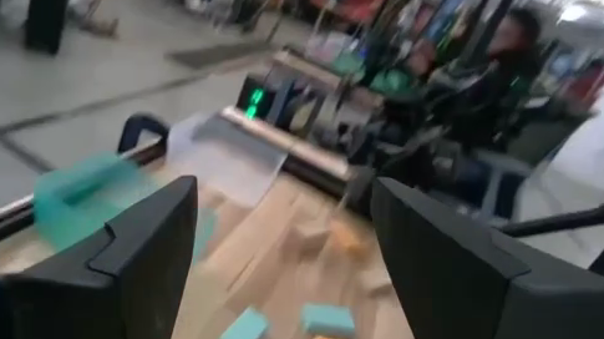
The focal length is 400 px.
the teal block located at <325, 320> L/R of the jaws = right
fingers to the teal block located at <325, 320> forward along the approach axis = 0.27 metres
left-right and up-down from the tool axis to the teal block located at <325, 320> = 0.07 metres to the right / 0.32 metres down
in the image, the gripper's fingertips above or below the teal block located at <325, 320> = above
